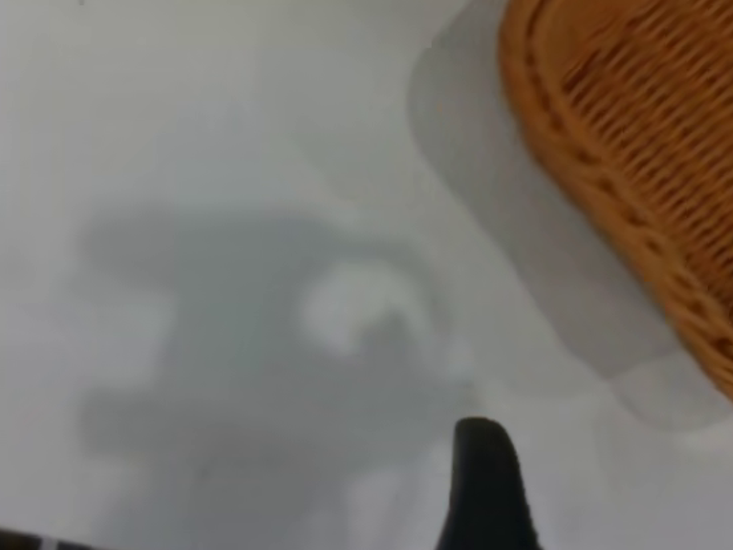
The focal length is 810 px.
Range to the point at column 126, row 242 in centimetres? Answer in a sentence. Seen from the camera, the point at column 126, row 242 lies at a depth of 32.6 cm.
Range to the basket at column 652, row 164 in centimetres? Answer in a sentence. Seen from the camera, the basket at column 652, row 164 lies at a depth of 35.5 cm.
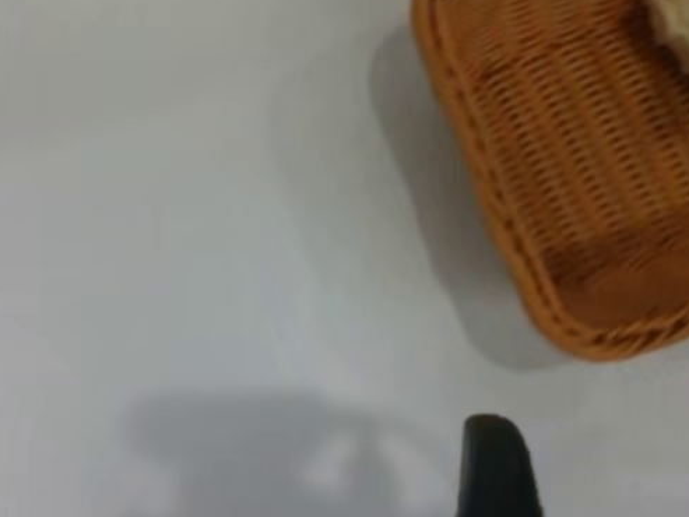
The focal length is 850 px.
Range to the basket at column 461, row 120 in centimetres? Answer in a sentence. Seen from the camera, the basket at column 461, row 120 lies at a depth of 37.5 cm.
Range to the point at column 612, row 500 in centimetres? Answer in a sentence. Seen from the camera, the point at column 612, row 500 lies at a depth of 44.7 cm.
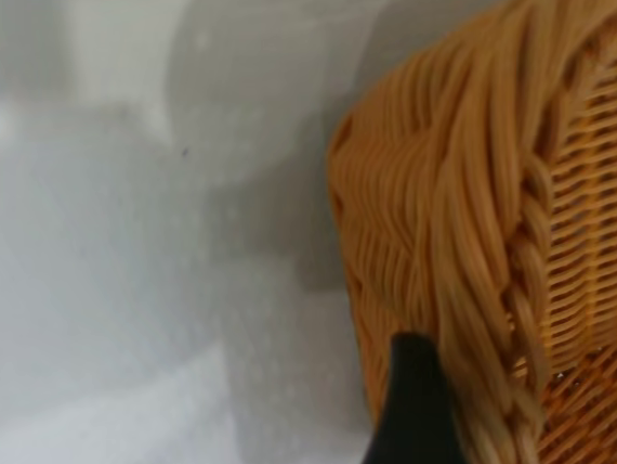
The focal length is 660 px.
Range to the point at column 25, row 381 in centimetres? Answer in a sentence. Seen from the camera, the point at column 25, row 381 lies at a depth of 16.9 cm.
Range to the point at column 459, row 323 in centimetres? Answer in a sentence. Seen from the camera, the point at column 459, row 323 lies at a depth of 10.7 cm.
